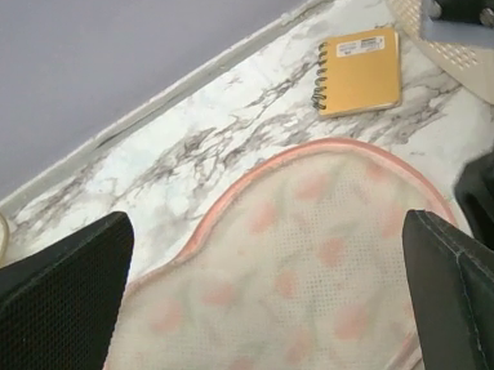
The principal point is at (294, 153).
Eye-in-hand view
**Measured from the camera, what are the coordinates of the yellow notebook along x right, y down, z forward? Please use centimeters.**
6.5, -7.2, 55.4

